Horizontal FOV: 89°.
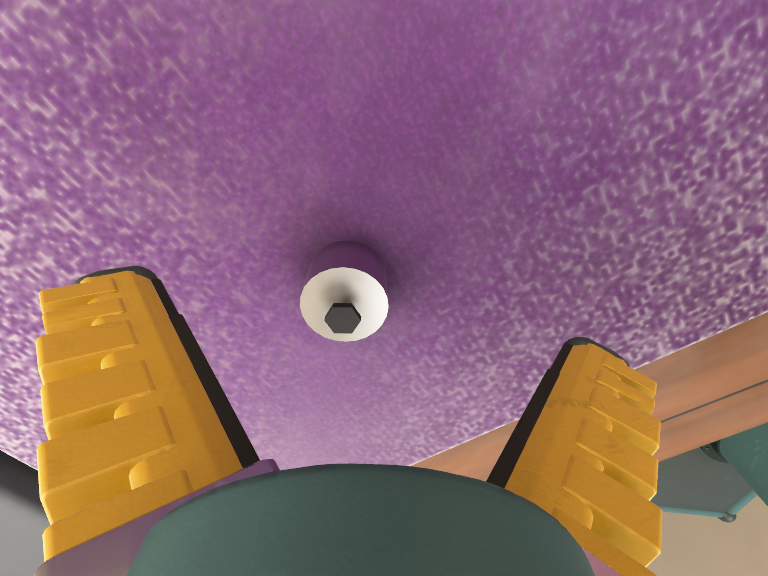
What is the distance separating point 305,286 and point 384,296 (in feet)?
0.104

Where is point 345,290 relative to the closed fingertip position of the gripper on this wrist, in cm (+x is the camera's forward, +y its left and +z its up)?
(3.8, 1.0, 1.6)

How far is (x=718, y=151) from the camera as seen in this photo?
15.7 centimetres

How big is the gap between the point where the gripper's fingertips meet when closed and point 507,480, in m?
0.058

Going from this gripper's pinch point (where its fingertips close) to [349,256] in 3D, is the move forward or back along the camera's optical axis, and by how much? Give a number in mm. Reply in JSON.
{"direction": "forward", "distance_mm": 42}

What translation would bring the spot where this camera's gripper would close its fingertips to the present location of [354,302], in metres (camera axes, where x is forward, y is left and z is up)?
(0.041, 0.007, 0.011)

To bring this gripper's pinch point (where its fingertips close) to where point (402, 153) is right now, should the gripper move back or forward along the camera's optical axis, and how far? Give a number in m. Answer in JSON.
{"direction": "forward", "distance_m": 0.037}

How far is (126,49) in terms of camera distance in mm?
134

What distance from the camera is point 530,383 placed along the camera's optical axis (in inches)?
8.61

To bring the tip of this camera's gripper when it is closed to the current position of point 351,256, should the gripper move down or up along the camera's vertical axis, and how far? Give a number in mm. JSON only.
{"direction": "up", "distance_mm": 30}

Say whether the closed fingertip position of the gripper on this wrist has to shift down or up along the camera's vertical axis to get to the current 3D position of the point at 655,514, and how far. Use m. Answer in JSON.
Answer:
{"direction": "down", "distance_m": 0.021}

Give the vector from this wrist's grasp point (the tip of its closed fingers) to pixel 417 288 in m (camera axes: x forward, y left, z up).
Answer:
(0.069, -0.021, 0.017)

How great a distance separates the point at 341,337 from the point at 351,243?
4.1 centimetres

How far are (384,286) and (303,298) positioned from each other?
33 millimetres

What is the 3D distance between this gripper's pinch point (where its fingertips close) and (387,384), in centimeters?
10.6

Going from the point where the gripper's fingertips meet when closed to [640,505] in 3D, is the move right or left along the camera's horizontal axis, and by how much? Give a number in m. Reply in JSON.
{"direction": "right", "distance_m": 0.049}

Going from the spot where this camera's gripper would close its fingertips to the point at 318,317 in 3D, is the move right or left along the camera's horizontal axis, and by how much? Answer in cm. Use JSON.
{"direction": "left", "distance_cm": 2.2}

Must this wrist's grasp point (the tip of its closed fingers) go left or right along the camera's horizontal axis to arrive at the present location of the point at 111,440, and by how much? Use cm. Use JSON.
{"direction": "left", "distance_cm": 3.5}

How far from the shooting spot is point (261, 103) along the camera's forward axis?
5.67 inches

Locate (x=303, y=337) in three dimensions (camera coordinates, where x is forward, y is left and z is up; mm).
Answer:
(199, 41, -25)
